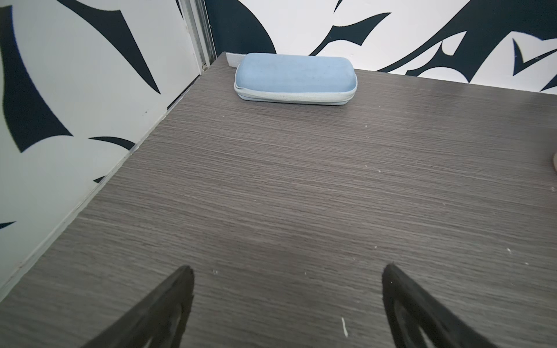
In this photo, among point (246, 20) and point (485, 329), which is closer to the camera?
point (485, 329)

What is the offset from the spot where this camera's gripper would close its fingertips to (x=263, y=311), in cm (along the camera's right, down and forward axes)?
(-1.2, 4.5, 4.6)

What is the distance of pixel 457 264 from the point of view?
0.164 meters

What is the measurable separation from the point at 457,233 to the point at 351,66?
0.246 metres

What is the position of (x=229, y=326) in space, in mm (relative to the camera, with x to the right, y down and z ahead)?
(-36, 101, 133)

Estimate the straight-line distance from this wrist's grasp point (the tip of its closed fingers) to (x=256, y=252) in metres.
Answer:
0.075

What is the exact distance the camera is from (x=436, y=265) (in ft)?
0.533

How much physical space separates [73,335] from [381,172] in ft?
0.940

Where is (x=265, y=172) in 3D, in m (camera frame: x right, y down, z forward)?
(-0.018, 0.004, 0.217)

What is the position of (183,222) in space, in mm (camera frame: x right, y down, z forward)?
(-91, 46, 180)

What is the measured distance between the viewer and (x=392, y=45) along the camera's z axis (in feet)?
1.193

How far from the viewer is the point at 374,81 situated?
1.196 ft

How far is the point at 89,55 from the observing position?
228 millimetres

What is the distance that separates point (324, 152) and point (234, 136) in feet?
0.382

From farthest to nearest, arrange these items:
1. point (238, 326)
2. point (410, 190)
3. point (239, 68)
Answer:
1. point (239, 68)
2. point (410, 190)
3. point (238, 326)

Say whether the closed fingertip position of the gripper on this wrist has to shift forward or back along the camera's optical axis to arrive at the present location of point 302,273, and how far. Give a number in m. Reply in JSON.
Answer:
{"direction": "forward", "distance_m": 0.062}

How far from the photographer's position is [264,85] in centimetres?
28.0

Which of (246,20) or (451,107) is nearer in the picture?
(451,107)

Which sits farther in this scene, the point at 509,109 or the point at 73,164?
the point at 509,109

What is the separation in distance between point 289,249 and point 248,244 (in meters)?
0.035

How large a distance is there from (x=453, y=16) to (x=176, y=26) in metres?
0.477

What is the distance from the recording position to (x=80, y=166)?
0.235 m

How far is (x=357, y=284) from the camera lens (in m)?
0.152

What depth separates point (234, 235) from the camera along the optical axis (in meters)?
0.173

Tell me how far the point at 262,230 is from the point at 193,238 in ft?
0.199

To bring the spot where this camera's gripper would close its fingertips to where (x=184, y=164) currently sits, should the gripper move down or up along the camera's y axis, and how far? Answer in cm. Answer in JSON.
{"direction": "up", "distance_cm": 5.6}

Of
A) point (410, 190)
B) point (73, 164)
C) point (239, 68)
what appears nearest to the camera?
point (410, 190)
